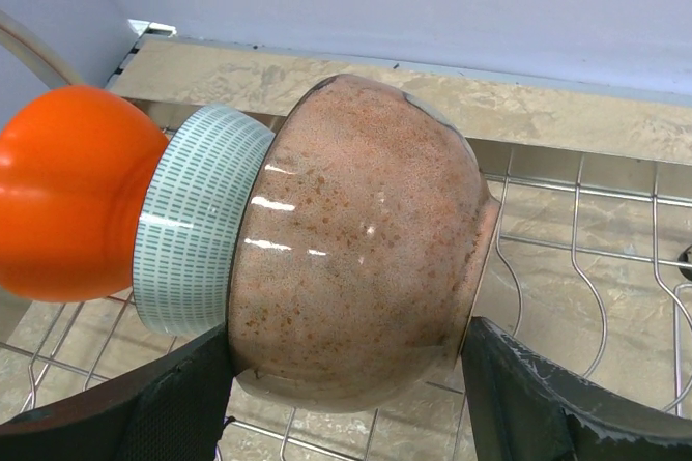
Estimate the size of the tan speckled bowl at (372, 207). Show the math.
Actual size ≈ 10.1 cm
Edge pixels: (313, 410), (407, 94)
Apparent size = √((407 - 313)² + (410 - 94)²) = 330 px
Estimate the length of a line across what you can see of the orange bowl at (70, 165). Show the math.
Actual size ≈ 10.3 cm
Edge pixels: (37, 299), (92, 87)
Apparent size = √((92 - 37)² + (299 - 87)²) = 219 px
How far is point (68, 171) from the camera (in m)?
0.188
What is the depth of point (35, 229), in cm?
18.6
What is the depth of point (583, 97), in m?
0.325
